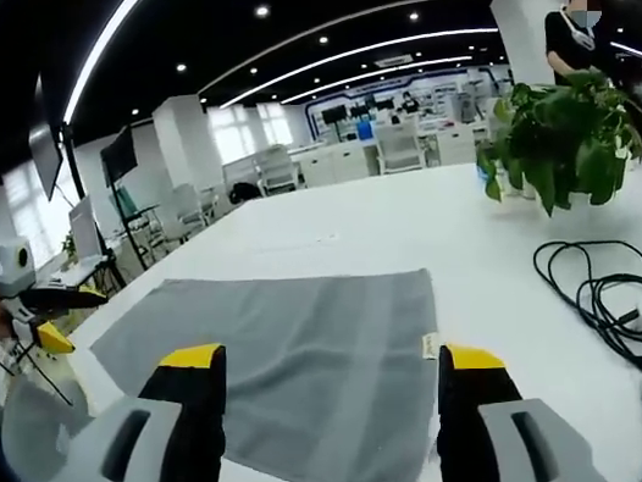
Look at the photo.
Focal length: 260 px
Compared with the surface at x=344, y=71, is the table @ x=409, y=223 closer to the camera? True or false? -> true
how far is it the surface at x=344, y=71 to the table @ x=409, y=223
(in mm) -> 6413 millimeters
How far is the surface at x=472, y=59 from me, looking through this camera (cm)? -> 445.5 centimeters
